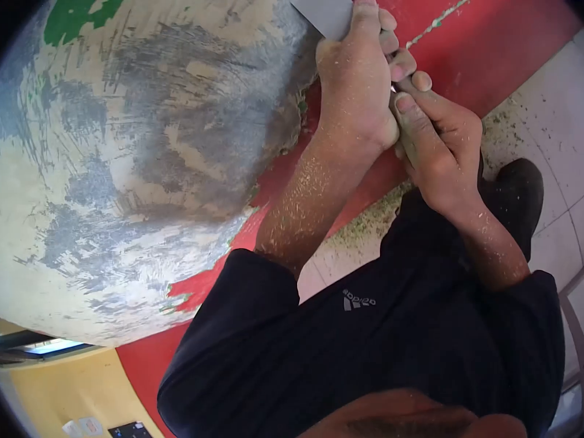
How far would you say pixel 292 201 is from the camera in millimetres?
225

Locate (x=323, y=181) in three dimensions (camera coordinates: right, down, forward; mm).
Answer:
(26, -32, 187)

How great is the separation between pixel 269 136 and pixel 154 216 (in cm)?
17.7

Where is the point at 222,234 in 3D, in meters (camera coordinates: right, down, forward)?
(-0.138, 0.030, 0.431)

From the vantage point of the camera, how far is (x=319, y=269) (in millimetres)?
1193

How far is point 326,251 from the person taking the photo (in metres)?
1.129

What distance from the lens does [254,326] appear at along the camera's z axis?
20.4 centimetres

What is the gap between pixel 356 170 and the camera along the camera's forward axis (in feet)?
0.583

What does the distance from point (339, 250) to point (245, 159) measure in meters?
0.885

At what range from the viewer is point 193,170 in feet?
0.747

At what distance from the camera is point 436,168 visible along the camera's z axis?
124 mm

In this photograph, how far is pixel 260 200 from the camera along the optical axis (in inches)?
14.60

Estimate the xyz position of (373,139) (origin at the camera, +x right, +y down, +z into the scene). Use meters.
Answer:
(0.057, -0.057, 0.144)

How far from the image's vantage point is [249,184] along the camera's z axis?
31.8 centimetres
